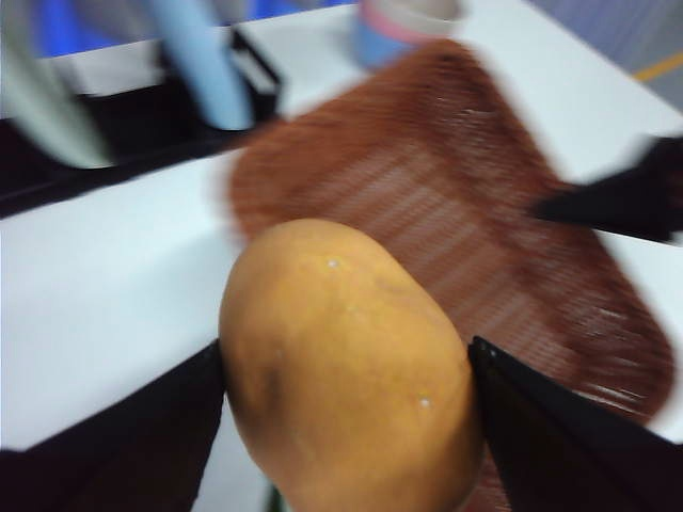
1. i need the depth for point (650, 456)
2.7 in
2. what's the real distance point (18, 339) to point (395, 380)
15.7 in
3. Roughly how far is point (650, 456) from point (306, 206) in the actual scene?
12.9 in
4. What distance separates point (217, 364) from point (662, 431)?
19.2 in
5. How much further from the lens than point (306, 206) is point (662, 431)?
3.0 in
